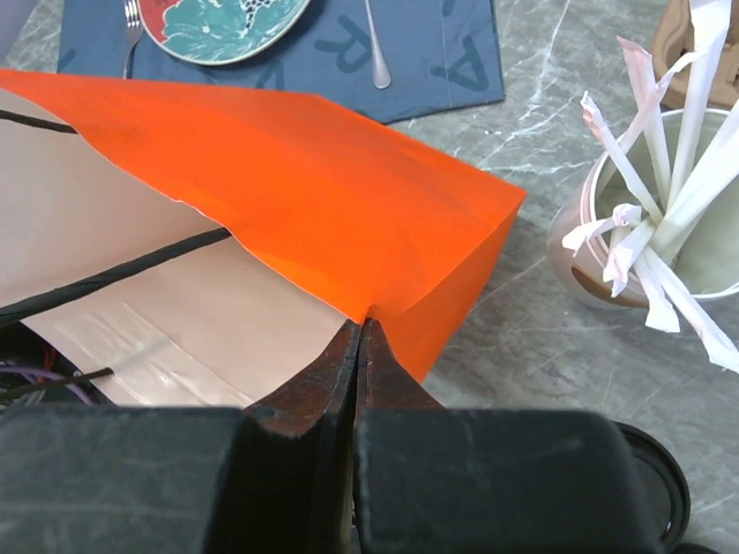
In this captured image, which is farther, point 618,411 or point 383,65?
point 383,65

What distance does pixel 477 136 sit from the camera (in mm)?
425

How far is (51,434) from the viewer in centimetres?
3.3

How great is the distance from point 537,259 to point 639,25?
9.08 inches

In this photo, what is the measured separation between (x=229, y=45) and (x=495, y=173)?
309 millimetres

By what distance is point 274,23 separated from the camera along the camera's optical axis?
0.46 meters

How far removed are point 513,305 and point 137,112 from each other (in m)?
0.32

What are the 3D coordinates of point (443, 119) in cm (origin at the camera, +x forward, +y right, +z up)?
(43.3, 6.3, 14.9)

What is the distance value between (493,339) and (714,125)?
0.23 meters

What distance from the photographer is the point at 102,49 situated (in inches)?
20.69

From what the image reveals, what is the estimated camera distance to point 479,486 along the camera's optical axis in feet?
0.10

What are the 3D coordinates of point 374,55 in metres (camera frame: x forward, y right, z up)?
(0.452, -0.004, 0.219)

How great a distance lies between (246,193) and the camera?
0.624ft

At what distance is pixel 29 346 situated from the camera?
1.529ft

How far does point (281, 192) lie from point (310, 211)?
16 mm

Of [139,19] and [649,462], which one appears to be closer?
[649,462]

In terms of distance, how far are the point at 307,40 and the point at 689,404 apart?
1.604 ft

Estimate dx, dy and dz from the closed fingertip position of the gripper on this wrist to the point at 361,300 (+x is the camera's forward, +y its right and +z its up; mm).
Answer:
(17, -1, 9)

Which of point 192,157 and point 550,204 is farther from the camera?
point 550,204

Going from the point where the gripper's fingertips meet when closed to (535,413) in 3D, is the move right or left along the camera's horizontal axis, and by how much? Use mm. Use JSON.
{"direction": "right", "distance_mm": 17}

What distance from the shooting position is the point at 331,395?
0.282ft

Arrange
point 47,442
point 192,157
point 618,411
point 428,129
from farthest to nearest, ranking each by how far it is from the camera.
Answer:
1. point 428,129
2. point 618,411
3. point 192,157
4. point 47,442

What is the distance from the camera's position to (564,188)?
0.40 metres

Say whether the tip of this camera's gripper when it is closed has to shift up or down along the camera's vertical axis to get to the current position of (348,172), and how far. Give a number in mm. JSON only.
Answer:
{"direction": "up", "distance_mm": 72}

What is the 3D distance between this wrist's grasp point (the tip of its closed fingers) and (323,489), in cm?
9.3

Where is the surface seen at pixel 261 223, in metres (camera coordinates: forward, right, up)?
(0.181, -0.047, 0.020)

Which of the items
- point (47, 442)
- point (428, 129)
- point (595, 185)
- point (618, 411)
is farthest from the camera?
point (428, 129)
